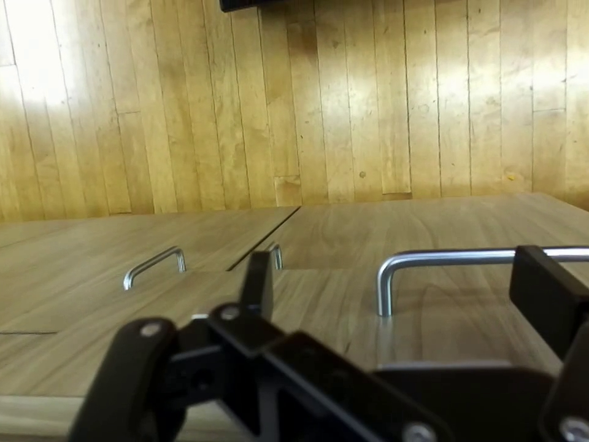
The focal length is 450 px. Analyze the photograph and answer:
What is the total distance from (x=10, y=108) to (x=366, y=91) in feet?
2.706

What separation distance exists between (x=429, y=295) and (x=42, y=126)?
107.9 cm

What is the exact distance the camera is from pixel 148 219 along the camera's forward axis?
0.919 meters

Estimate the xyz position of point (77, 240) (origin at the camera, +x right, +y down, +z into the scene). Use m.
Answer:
(-0.349, 0.032, 0.735)

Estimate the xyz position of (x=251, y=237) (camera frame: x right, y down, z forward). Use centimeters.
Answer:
(-6.2, 2.4, 65.3)

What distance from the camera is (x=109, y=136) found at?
1.033 m

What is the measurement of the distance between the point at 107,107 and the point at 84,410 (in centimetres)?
105.2

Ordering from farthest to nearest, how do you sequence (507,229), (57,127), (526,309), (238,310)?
(57,127), (507,229), (526,309), (238,310)

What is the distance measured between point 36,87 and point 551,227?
1082 millimetres

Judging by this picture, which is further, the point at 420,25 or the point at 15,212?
the point at 15,212

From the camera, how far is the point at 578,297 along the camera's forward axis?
4.86 inches

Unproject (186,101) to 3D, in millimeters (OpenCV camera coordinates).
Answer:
(-234, -259, 984)

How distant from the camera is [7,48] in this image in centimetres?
104.4

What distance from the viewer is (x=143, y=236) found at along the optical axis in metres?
0.737

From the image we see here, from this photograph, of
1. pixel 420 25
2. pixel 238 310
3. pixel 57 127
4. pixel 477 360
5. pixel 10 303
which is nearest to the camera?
pixel 238 310

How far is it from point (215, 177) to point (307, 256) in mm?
533

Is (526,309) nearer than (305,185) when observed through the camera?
Yes

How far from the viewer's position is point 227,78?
0.958 m

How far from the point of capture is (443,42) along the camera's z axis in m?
0.865

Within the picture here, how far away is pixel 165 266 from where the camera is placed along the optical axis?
495mm

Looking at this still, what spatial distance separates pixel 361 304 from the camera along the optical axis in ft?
0.804

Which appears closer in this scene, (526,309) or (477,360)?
(526,309)

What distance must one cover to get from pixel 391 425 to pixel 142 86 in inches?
41.05
